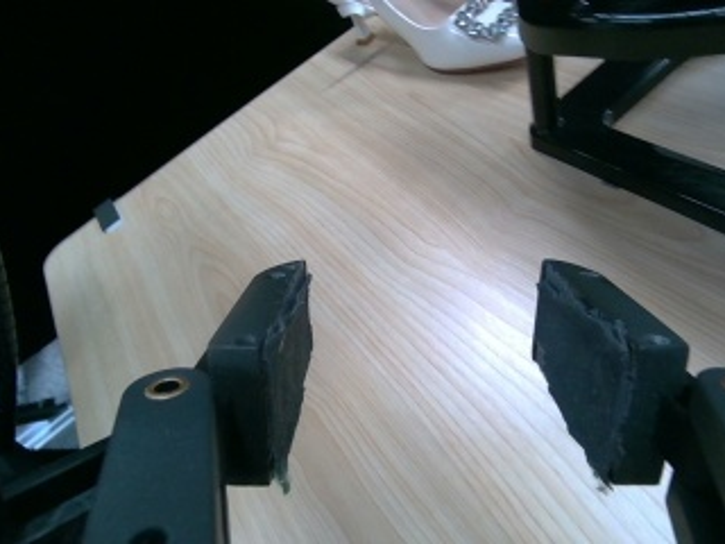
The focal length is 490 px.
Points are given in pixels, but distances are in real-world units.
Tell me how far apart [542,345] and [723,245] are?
20.8cm

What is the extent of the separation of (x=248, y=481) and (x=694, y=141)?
0.32 meters

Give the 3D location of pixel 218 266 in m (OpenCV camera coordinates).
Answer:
(-0.109, -0.004, 0.380)

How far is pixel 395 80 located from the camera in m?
0.44

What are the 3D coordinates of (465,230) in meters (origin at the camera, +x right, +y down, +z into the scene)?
(0.065, -0.026, 0.308)

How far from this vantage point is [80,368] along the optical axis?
0.37 m

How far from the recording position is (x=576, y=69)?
0.36m

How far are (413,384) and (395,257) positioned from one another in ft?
0.29

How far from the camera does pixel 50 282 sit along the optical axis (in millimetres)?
459

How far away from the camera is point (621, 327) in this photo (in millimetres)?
70

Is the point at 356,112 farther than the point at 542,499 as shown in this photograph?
Yes

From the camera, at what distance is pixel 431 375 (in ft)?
0.85

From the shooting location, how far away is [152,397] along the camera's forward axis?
67 millimetres

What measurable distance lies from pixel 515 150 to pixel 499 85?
8.0cm

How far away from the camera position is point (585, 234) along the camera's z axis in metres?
0.27

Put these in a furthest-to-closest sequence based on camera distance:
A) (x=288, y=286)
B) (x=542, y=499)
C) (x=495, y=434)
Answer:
(x=495, y=434), (x=542, y=499), (x=288, y=286)

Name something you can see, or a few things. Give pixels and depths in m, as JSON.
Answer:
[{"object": "white shoe", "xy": [461, 28], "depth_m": 0.373}]
